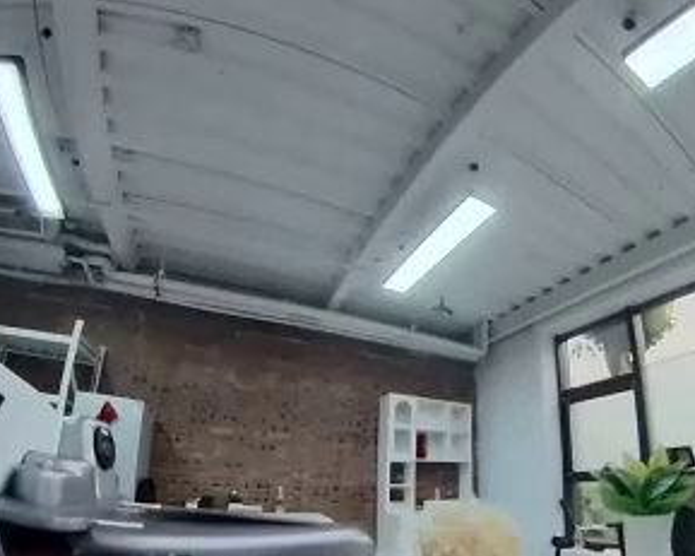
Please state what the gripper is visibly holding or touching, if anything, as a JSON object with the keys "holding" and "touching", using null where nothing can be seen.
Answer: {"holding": null, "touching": null}
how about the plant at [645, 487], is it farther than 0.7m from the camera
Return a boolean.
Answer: false
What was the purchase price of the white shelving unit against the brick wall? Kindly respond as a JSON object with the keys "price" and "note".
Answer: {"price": null, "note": "The purchase price cannot be determined from the photo."}
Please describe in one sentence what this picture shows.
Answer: The picture shows an upward-tilted view of an indoor room with a pale beamed ceiling, bright rectangular lights, a brick wall, a white shelving unit, and a window on the right.
